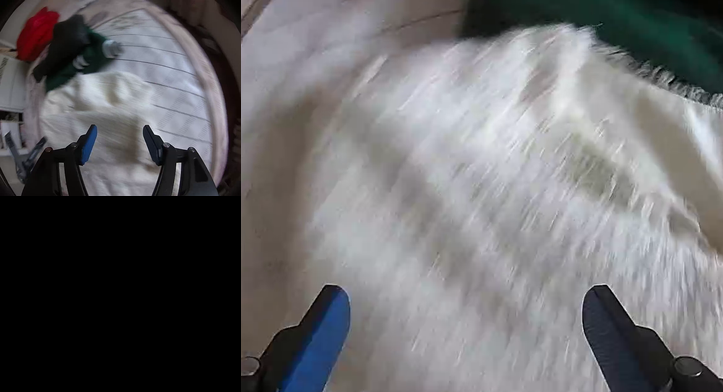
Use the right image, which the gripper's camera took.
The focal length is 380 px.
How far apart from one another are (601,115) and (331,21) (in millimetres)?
256

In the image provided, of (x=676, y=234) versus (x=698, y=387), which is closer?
(x=698, y=387)

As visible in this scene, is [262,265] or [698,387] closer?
[698,387]

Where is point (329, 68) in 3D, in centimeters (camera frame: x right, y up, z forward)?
(-12.7, 10.6, 28.7)

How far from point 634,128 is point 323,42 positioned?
0.880ft

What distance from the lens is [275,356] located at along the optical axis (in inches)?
2.86

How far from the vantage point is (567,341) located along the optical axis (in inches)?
8.15

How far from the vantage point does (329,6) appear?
320 mm

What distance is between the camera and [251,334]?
8.41 inches

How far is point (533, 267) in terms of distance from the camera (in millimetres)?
218

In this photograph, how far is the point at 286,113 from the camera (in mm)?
274

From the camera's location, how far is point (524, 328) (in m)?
0.208

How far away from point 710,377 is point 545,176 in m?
0.178

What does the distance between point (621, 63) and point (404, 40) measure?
6.91 inches

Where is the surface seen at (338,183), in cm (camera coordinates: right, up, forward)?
(-9.1, 0.8, 23.1)

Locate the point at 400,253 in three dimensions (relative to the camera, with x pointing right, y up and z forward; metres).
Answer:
(-0.047, -0.034, 0.218)

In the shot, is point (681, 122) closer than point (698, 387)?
No

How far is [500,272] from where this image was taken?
0.217 m

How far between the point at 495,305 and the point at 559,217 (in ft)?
0.213

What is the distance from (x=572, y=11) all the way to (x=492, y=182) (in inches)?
5.49

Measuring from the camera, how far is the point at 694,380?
65 mm
